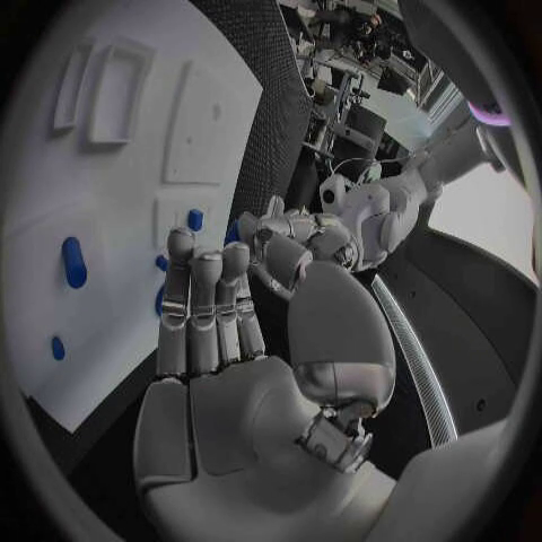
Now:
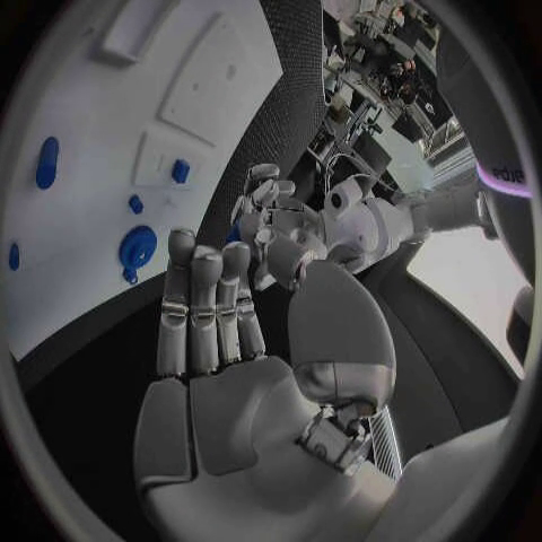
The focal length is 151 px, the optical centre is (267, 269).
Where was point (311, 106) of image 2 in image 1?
[296, 104]
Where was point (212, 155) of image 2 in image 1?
[219, 193]
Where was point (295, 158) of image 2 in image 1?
[294, 158]
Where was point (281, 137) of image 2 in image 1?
[277, 146]
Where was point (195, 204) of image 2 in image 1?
[214, 241]
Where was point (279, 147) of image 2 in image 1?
[276, 155]
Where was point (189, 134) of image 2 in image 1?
[194, 185]
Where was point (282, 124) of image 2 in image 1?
[275, 135]
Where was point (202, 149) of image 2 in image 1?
[209, 192]
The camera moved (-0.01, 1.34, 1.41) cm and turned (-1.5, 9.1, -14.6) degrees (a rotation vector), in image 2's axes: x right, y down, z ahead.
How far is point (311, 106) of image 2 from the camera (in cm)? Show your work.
Same point in image 1: (296, 104)
Lens distortion: too large to triangulate
Depth ≈ 31.6 cm
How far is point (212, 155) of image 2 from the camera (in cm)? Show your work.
Same point in image 1: (219, 193)
Lens distortion: too large to triangulate
Depth ≈ 19.8 cm
